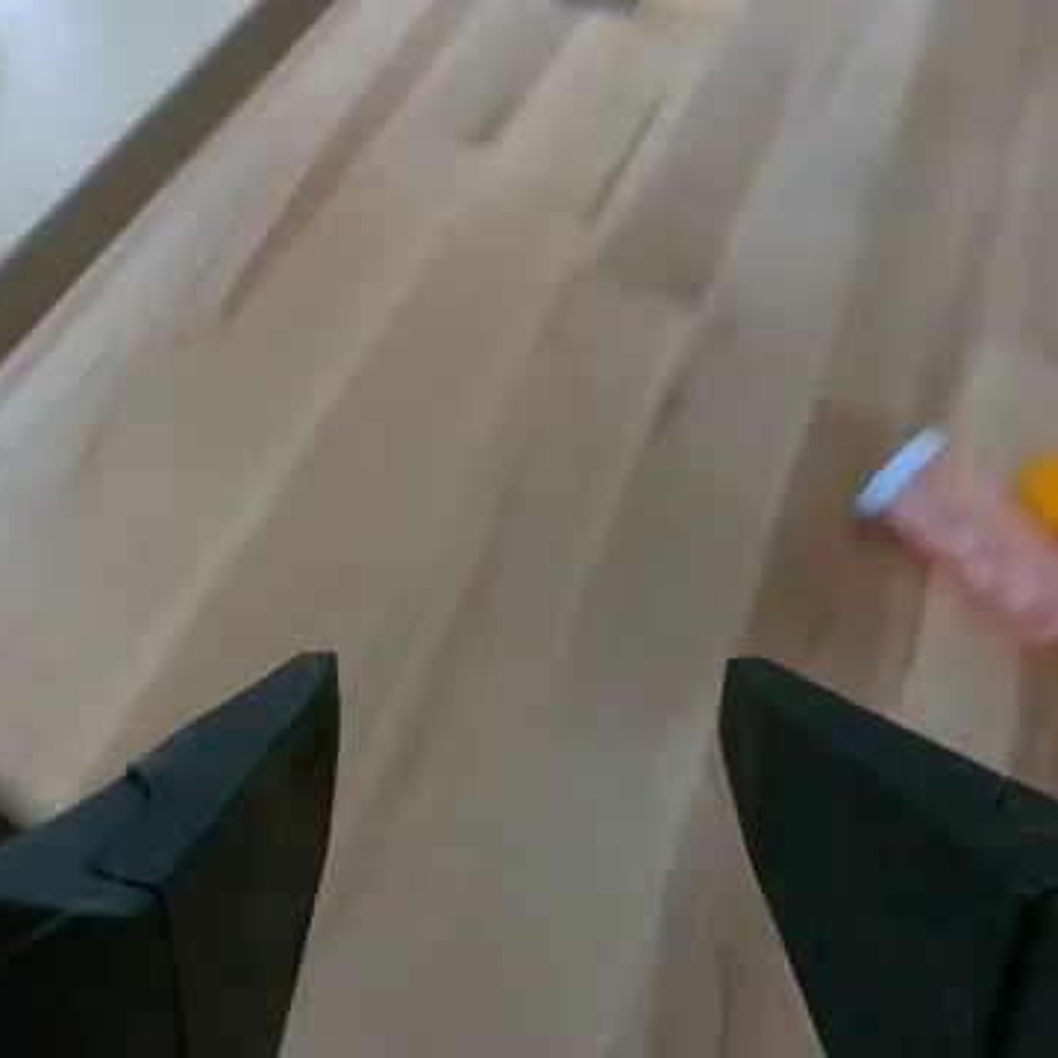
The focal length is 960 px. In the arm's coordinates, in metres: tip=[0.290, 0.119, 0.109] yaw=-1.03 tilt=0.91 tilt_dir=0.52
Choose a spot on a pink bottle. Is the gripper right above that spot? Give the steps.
Pink bottle: at (930, 498)
Spot straight below the gripper: (492, 921)
Error right in the picture ≈ 0.122 m
Error up in the picture ≈ 0.106 m
Picture right, in the arm's axes = (cos(yaw), sin(yaw)) = (cos(-1.03), sin(-1.03)) = (0.515, -0.857)
Picture up, in the arm's axes = (-sin(yaw), cos(yaw)) = (0.857, 0.515)
Move = error right * picture right + error up * picture up = 0.122 * (0.515, -0.857) + 0.106 * (0.857, 0.515) = (0.154, -0.050) m
Target = tip + move = (0.290, 0.119) + (0.154, -0.050) = (0.444, 0.069) m
Distance to move = sqrt(0.154^2 + (-0.050)^2) = 0.162 m
Lined up (within 0.02 m)? 0.162 >= 0.02, so no
